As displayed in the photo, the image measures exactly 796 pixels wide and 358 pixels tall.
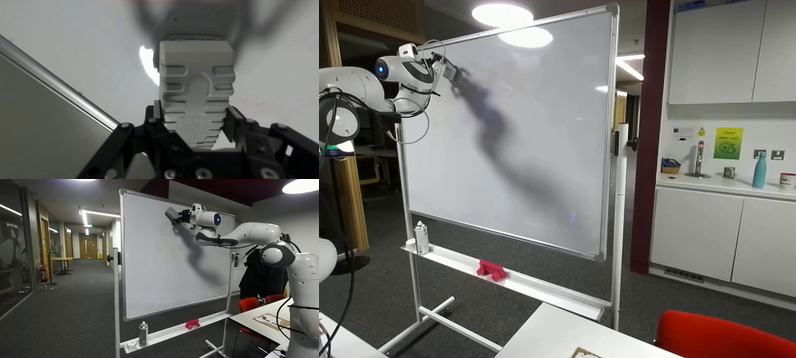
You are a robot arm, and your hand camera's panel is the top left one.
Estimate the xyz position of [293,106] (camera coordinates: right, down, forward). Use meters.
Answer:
(0.167, 0.021, 0.208)

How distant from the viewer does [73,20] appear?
0.172 meters

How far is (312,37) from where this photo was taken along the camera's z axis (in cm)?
15.1

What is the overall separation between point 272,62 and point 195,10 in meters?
0.097

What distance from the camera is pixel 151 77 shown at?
0.682ft

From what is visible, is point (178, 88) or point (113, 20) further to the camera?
point (113, 20)

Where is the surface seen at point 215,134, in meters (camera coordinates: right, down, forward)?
(0.054, 0.042, 0.158)

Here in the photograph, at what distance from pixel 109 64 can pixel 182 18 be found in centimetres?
10.0

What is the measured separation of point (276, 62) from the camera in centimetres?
17.4

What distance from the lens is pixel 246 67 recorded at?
182 mm

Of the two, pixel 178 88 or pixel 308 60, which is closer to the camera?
pixel 178 88

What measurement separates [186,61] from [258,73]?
10.7 centimetres

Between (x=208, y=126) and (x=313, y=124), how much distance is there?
174 mm

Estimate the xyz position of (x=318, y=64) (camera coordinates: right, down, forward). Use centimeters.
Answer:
(15.7, -2.4, 16.6)

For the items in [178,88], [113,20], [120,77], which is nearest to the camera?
[178,88]

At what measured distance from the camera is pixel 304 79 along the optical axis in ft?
0.591

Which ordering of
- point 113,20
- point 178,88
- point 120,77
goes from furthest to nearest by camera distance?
point 120,77 → point 113,20 → point 178,88

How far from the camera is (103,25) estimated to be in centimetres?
17.1

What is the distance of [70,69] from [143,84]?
3.72 inches

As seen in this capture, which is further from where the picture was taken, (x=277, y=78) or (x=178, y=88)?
(x=277, y=78)

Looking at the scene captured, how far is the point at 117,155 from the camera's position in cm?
9.2

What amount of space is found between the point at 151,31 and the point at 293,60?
0.144m

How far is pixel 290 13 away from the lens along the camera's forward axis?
14.2 cm
